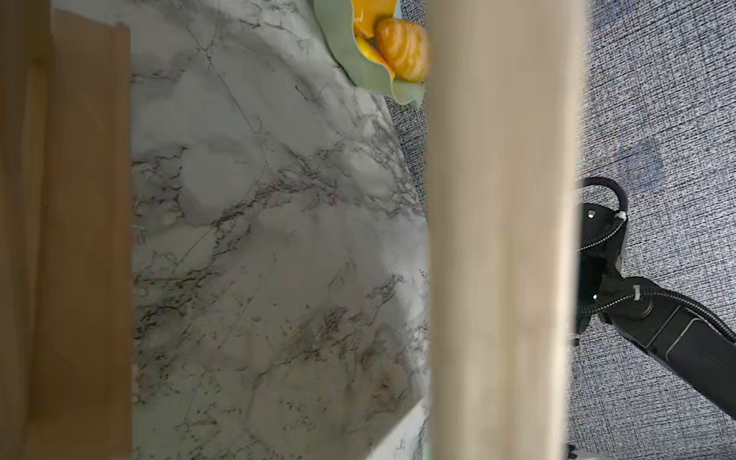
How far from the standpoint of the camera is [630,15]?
575mm

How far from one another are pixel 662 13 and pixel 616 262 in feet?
1.314

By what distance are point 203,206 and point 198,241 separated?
26 millimetres

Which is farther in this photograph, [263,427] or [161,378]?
[263,427]

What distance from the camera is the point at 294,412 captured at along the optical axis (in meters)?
0.310

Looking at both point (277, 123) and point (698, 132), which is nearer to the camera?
point (277, 123)

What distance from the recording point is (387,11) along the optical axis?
600 millimetres

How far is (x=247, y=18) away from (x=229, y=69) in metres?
0.075

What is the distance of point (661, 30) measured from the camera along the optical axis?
0.558 metres

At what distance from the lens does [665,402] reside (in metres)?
0.602

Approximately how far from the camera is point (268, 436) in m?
0.284

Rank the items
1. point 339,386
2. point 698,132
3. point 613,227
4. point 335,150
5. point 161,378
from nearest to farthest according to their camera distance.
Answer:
point 161,378
point 339,386
point 613,227
point 335,150
point 698,132

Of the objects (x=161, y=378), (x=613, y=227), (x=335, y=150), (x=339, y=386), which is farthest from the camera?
(x=335, y=150)

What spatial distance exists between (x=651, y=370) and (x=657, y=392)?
0.132 feet

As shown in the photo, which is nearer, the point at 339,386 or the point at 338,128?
the point at 339,386

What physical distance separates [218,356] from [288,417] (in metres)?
0.070

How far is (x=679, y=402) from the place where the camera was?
59.3 cm

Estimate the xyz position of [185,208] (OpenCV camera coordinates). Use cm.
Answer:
(-11.3, -1.0, 29.9)

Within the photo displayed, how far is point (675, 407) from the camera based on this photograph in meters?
0.596

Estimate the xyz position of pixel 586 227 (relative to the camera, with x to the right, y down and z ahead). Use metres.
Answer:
(0.238, -0.003, 0.412)

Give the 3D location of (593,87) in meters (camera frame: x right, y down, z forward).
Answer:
(0.347, -0.204, 0.604)

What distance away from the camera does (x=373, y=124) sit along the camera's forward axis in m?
0.618

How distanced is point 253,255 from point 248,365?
0.260ft
